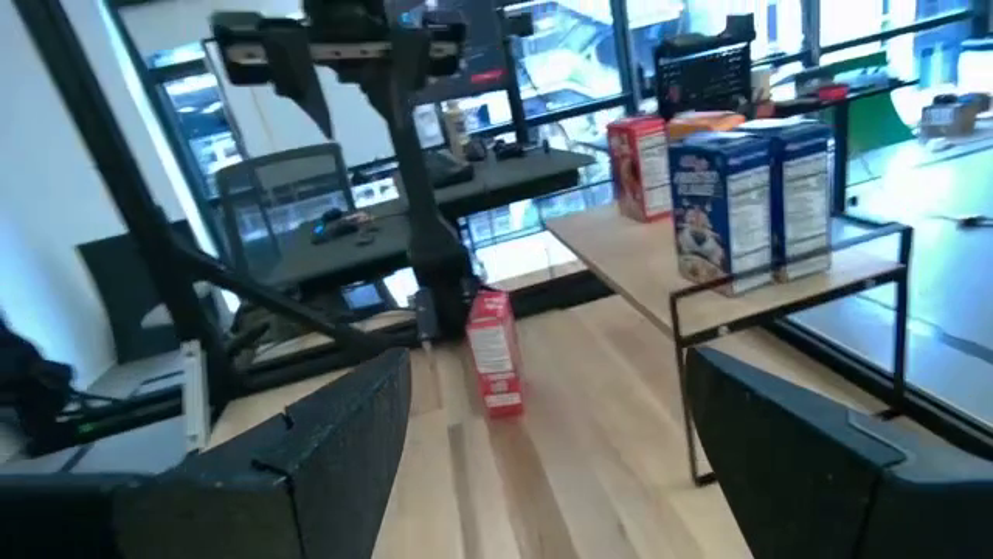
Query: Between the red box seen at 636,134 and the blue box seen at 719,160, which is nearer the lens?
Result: blue box
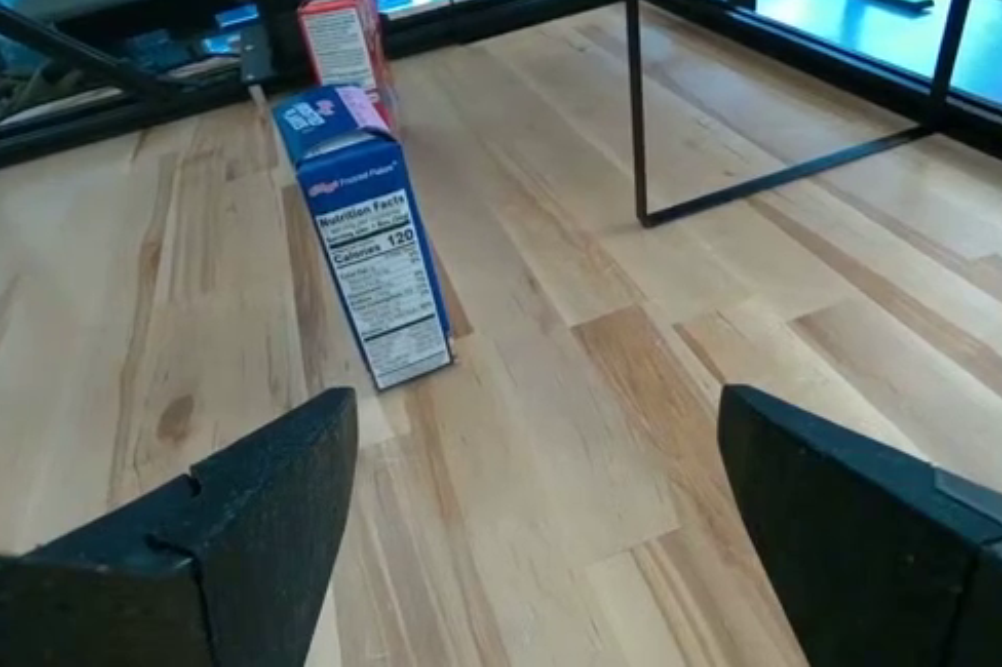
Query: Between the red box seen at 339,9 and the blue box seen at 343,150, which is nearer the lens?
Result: blue box
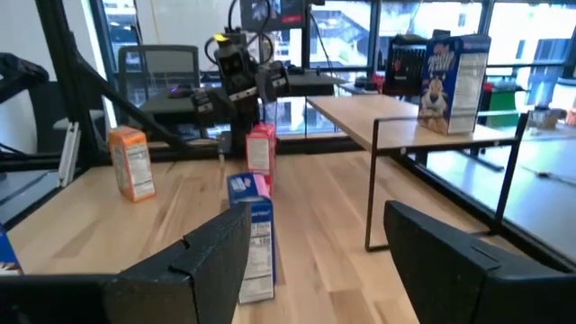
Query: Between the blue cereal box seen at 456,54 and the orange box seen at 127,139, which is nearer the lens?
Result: blue cereal box
